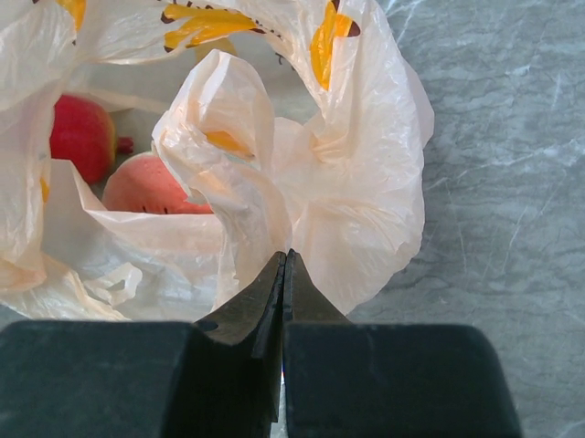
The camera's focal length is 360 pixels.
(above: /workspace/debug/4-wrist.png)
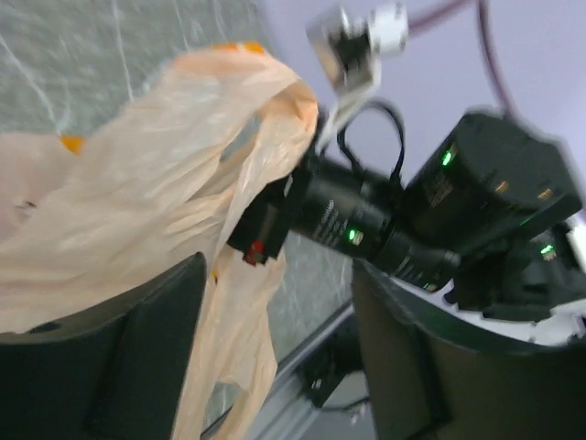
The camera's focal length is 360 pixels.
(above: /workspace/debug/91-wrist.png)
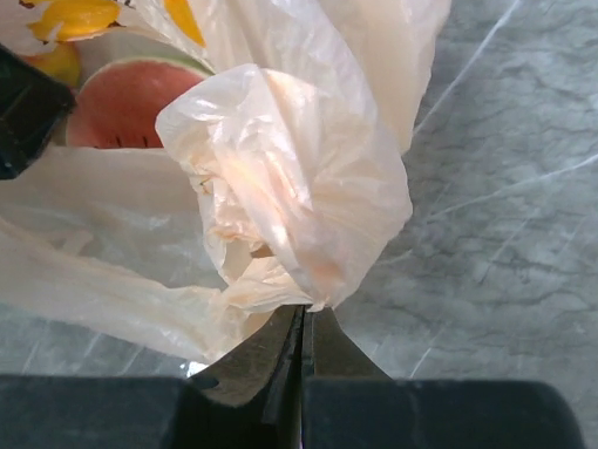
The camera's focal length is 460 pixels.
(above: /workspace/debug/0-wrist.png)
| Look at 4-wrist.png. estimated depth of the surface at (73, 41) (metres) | 0.197 |
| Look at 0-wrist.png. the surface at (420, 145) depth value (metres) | 0.250 |
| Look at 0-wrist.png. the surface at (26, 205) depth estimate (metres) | 0.257 |
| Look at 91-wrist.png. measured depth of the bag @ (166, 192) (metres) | 0.180 |
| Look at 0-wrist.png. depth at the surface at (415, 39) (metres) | 0.179 |
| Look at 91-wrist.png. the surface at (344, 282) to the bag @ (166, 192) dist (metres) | 0.563 |
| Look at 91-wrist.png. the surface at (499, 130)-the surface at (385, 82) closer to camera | surface at (499, 130) |
